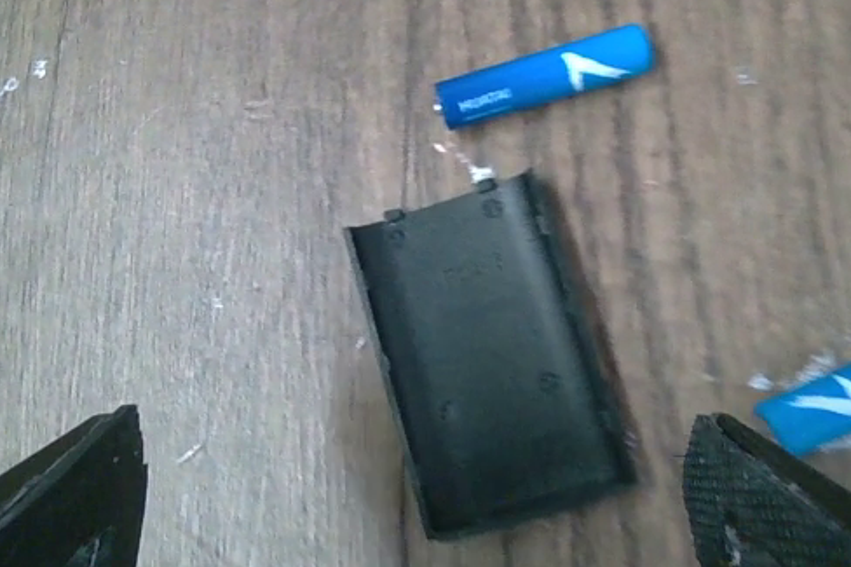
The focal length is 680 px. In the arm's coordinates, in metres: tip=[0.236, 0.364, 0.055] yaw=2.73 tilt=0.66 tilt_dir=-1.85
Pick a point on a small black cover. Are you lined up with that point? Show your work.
Small black cover: pixel (504, 407)
Where the gripper would land if lowered vertically: (458, 429)
Error right in the image ≈ 0.009 m
Error up in the image ≈ 0.005 m
Image right, in the arm's axes = (cos(yaw), sin(yaw)) = (cos(2.73), sin(2.73)) = (-0.916, 0.400)
Image up, in the arm's axes = (-sin(yaw), cos(yaw)) = (-0.400, -0.916)
Move = error right · image right + error up · image up = 0.009 · (-0.916, 0.400) + 0.005 · (-0.400, -0.916) = (-0.010, -0.001) m
New position = tip + move = (0.236, 0.364) + (-0.010, -0.001) = (0.226, 0.363) m
Distance to move = √((-0.010)² + (-0.001)²) = 0.010 m
Lined up (within 0.02 m)? 0.010 < 0.02, so yes
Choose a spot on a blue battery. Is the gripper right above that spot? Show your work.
Blue battery: pixel (590, 63)
Where the gripper would land if lowered vertically: (458, 429)
Error right in the image ≈ 0.026 m
Error up in the image ≈ 0.070 m
Image right, in the arm's axes = (cos(yaw), sin(yaw)) = (cos(2.73), sin(2.73)) = (-0.916, 0.400)
Image up, in the arm's axes = (-sin(yaw), cos(yaw)) = (-0.400, -0.916)
Move = error right · image right + error up · image up = 0.026 · (-0.916, 0.400) + 0.070 · (-0.400, -0.916) = (-0.052, -0.054) m
New position = tip + move = (0.236, 0.364) + (-0.052, -0.054) = (0.184, 0.310) m
Distance to move = √((-0.052)² + (-0.054)²) = 0.075 m
Lined up (within 0.02 m)? 0.075 ≥ 0.02, so no
